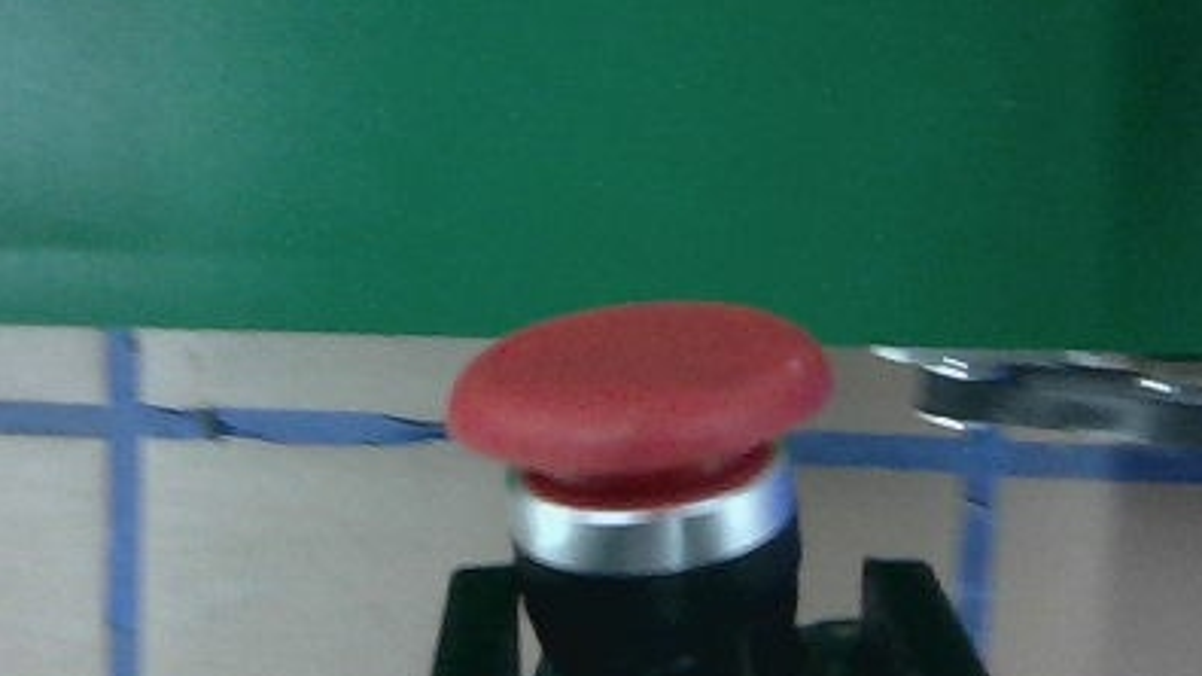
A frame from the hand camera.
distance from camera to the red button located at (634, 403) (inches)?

Roughly 5.8in from the viewpoint.

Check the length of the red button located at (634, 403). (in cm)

4.1cm.

